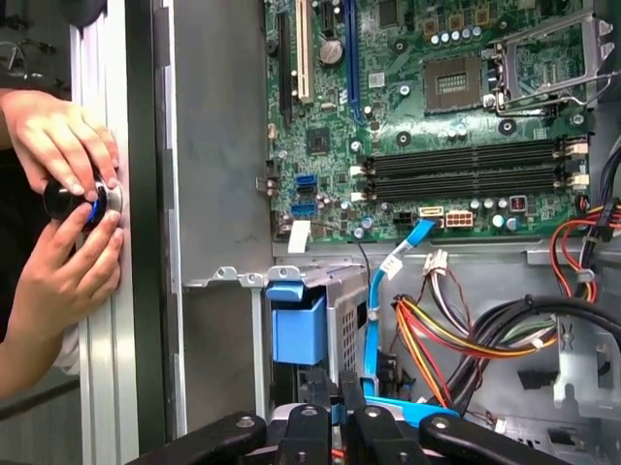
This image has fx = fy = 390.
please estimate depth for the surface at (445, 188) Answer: Maybe 0.290 m.
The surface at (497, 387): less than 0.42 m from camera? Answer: Yes.
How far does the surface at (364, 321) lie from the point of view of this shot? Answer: It's 0.259 m away.
